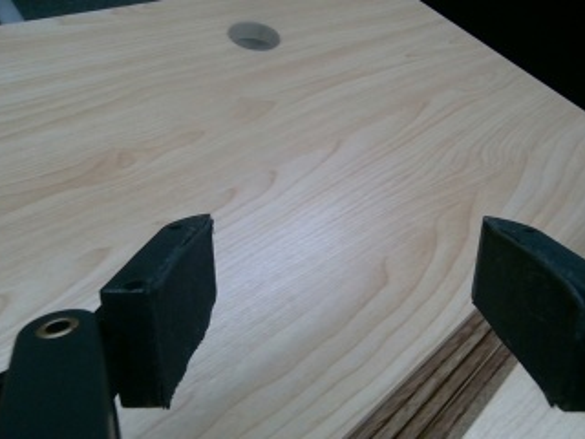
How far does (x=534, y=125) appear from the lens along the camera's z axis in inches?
14.65

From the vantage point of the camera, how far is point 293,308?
220mm

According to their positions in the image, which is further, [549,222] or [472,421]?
[549,222]

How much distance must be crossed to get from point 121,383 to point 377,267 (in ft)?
0.631

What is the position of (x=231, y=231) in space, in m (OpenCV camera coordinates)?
(-0.037, 0.007, 0.244)

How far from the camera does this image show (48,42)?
1.052 ft

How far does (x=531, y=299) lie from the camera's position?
78 mm

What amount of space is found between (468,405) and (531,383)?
1.76 inches

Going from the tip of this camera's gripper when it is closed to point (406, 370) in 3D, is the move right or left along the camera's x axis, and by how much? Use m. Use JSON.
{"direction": "right", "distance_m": 0.048}

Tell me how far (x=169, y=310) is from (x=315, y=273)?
16.6 cm

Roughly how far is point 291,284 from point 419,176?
14.1 centimetres

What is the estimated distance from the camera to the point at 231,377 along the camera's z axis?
19.4cm

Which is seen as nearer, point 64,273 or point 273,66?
point 64,273

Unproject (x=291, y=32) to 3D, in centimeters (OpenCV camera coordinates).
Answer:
(-0.1, -18.7, 39.5)

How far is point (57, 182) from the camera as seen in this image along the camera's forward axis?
0.244 m

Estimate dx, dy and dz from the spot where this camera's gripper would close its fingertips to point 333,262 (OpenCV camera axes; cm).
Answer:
(1.2, 1.9, 12.9)

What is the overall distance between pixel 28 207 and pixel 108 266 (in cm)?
6.2

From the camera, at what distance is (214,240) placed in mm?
238

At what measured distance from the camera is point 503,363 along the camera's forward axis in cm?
21.7

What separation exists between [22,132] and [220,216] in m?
0.142

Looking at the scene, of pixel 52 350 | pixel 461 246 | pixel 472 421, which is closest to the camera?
pixel 52 350

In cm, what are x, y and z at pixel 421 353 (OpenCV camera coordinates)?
(7.1, 7.4, 21.6)

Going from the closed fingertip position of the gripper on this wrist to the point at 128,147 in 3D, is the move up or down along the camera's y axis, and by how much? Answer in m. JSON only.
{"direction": "up", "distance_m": 0.056}

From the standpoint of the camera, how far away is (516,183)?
0.316m

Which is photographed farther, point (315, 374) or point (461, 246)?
point (461, 246)

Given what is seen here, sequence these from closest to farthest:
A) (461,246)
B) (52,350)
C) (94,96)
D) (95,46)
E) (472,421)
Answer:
(52,350) → (472,421) → (461,246) → (94,96) → (95,46)

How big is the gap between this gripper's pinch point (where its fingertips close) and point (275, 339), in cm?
11.2
